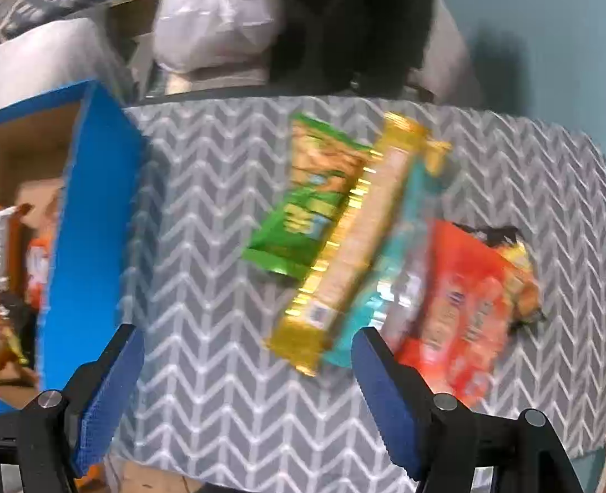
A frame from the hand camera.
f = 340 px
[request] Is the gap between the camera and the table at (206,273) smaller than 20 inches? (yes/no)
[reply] yes
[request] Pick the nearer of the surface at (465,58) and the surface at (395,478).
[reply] the surface at (395,478)
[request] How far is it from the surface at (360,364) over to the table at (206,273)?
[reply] about 8.4 inches
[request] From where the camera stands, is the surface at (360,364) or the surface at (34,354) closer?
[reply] the surface at (360,364)
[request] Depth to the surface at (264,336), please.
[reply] about 11.0 inches
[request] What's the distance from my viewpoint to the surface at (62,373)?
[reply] about 7.5 inches
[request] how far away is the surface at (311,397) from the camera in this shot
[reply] about 10.5 inches
